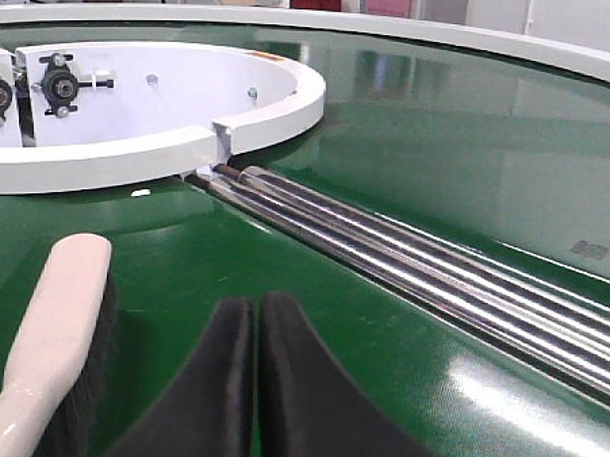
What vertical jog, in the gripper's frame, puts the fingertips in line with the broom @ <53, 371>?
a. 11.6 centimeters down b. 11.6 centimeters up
a
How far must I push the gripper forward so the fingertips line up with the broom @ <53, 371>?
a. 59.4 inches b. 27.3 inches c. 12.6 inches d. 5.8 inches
d
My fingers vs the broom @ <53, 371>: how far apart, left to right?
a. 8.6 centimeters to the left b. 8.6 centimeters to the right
a
